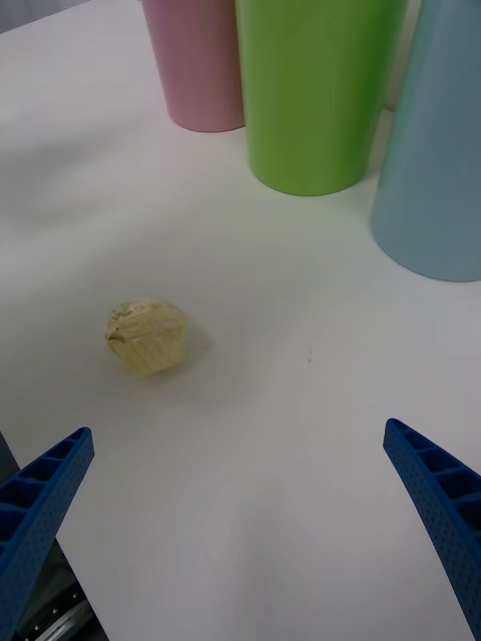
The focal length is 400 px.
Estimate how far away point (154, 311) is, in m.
0.309
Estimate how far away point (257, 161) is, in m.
0.457
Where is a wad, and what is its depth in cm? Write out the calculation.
Pixel: (145, 335)
Endpoints: (105, 338), (189, 338)
Size in the image = 189 - 105 = 84 px
Physical size ≈ 6.7 cm
Distance = focal length × physical size / size in the image = 400 × 6.7 / 84 = 31.9 cm
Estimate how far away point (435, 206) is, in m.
0.318
